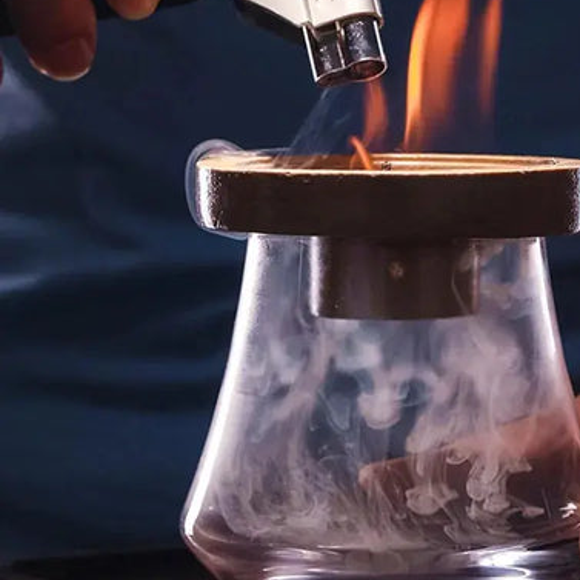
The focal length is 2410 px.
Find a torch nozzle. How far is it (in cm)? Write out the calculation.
Pixel: (346, 51)
Edge pixels: (311, 57), (382, 48)
Size in the image = √((382 - 311)² + (57 - 48)²) = 72 px
Actual size ≈ 1.6 cm
Depth = focal length × actual size / size in the image = 2410 × 1.6 / 72 = 53.6 cm
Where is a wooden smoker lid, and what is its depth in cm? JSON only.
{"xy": [394, 194], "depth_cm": 50.1}
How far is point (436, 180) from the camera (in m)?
0.502
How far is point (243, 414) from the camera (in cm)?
54.0
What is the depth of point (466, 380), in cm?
53.0
